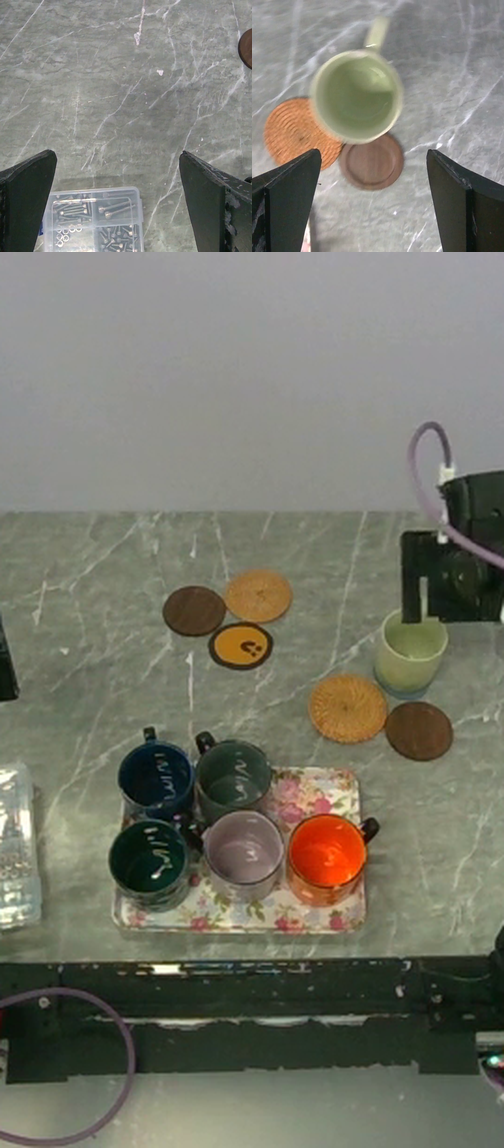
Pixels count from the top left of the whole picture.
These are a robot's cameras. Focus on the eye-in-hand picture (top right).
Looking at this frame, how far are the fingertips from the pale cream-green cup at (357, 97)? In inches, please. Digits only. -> 6.6
